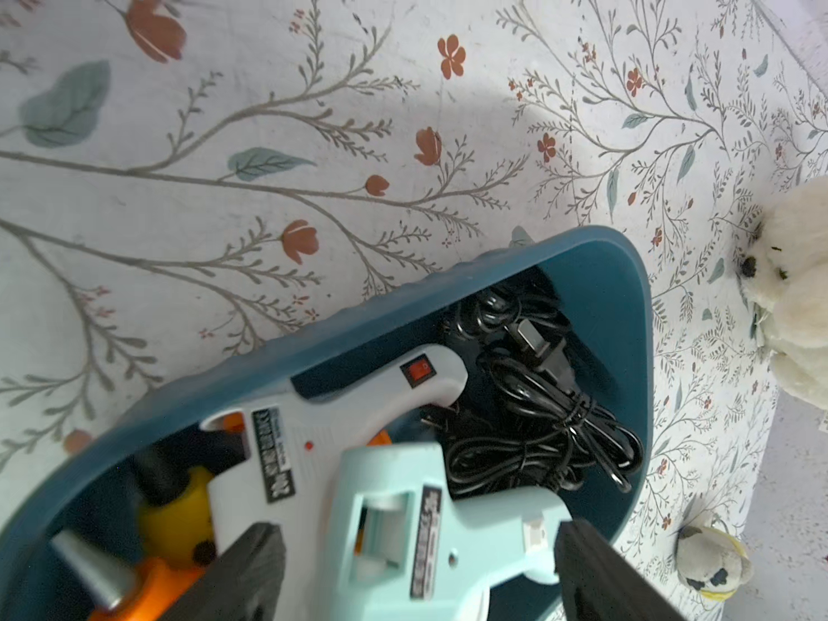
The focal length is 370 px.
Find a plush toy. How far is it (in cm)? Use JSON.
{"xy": [712, 554], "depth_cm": 40.7}
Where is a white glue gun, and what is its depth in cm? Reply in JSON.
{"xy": [278, 490], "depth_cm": 11.6}
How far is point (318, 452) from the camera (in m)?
0.124
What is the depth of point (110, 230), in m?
0.121
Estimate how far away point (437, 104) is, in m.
0.169
